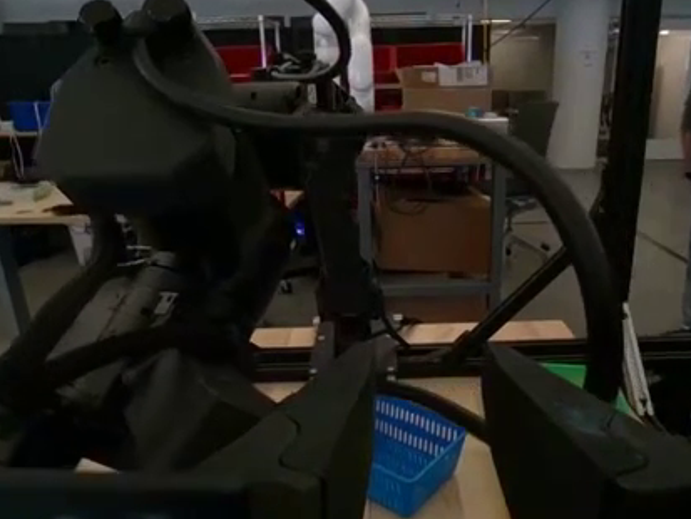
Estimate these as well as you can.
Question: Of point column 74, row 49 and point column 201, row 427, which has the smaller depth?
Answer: Point column 201, row 427

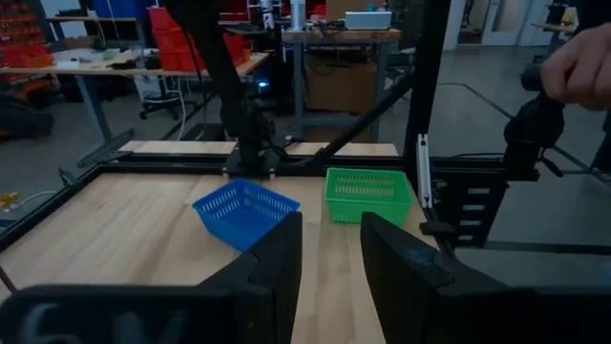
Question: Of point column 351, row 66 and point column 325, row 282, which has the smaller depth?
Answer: Point column 325, row 282

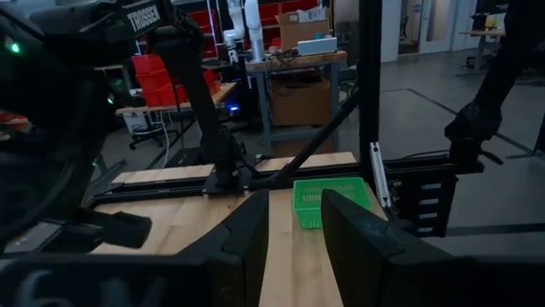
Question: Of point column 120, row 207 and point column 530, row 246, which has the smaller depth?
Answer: Point column 120, row 207

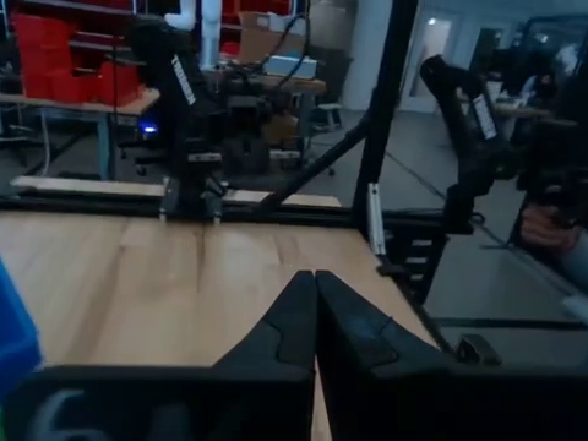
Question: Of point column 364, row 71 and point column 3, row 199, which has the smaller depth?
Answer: Point column 3, row 199

